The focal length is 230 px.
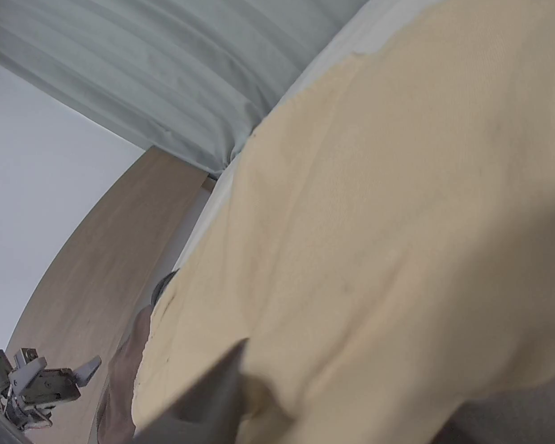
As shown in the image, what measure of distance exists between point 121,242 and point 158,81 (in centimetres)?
81.1

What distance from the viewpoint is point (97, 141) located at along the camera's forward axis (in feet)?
3.754

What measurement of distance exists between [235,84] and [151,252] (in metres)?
0.858

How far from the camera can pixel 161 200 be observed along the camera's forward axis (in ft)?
3.703

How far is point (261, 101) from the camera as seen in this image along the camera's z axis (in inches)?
41.42

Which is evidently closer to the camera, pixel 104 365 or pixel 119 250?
pixel 104 365

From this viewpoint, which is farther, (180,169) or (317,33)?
(180,169)

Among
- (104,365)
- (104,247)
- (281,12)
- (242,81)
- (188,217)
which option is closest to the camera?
(104,365)

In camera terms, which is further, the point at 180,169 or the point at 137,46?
the point at 180,169

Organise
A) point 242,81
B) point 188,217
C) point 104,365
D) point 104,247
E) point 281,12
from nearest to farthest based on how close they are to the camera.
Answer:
point 104,365
point 281,12
point 104,247
point 242,81
point 188,217

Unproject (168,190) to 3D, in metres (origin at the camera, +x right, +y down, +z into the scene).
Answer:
(-0.583, -0.164, 1.178)

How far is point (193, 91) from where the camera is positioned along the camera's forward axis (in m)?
1.043

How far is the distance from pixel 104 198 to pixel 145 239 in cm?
29.5

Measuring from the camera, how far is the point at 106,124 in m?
1.171

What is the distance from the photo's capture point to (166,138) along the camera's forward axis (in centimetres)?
125.0

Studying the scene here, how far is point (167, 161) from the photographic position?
126.8 cm

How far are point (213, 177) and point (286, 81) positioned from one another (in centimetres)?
71.4

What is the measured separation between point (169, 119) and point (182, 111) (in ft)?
0.339

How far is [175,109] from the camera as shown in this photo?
113.3cm

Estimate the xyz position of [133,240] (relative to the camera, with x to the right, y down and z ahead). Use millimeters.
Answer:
(-641, 81, 950)

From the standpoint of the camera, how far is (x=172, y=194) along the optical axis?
1182 mm

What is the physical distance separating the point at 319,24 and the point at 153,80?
856 millimetres

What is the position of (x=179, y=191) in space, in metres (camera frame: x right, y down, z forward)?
(-0.533, -0.165, 1.212)
